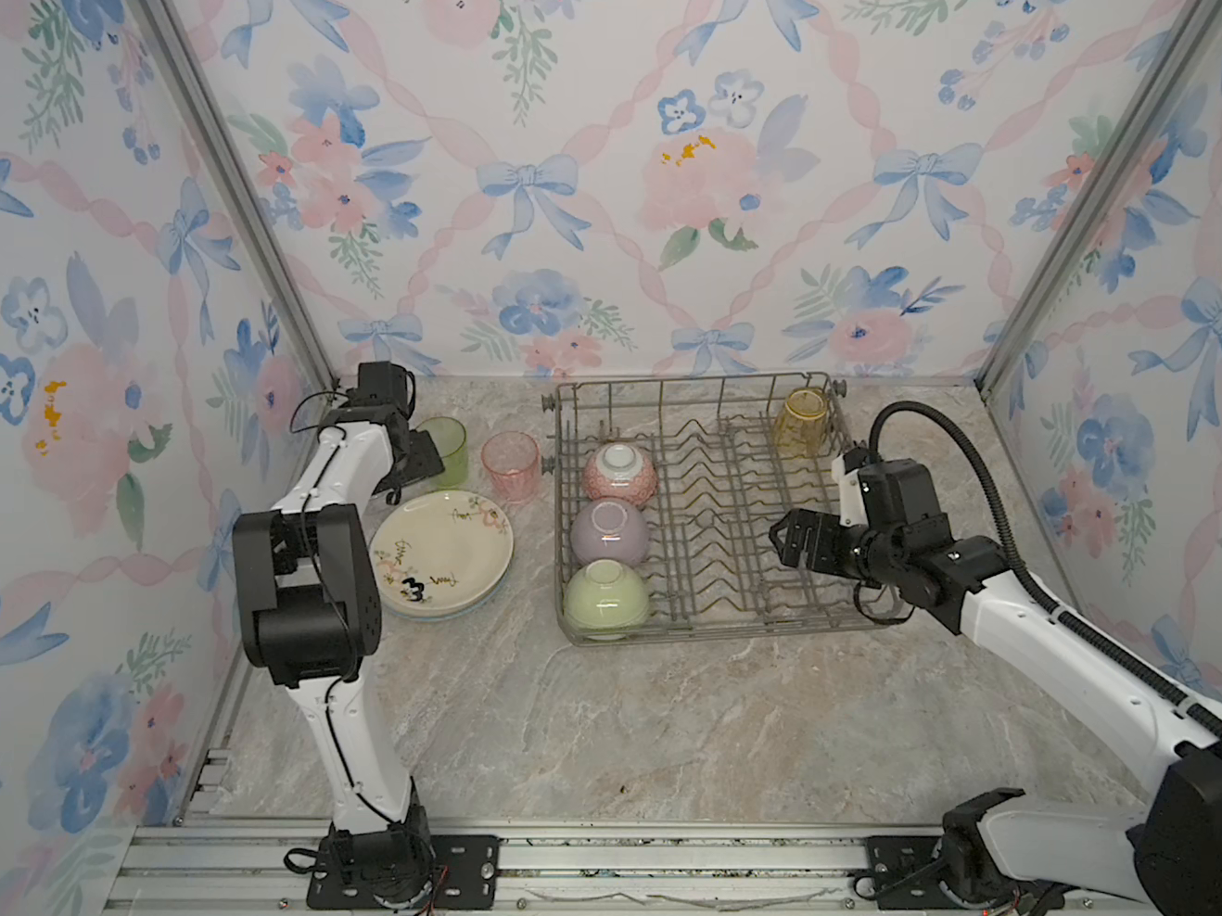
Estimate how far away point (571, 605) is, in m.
0.896
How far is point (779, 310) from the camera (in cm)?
116.1
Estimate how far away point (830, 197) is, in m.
1.009
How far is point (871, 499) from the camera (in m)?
0.678
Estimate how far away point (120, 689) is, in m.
0.747
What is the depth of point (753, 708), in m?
0.872
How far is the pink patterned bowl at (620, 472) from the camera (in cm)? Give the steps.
Edge pixels: (584, 467), (655, 478)
True size: about 10.7 cm
Apparent size = sqrt((655 - 584)^2 + (478 - 467)^2) = 72 px
Focal length: about 690 px
Distance = focal length * true size / apparent size = 690 * 10.7 / 72 = 102.5 cm
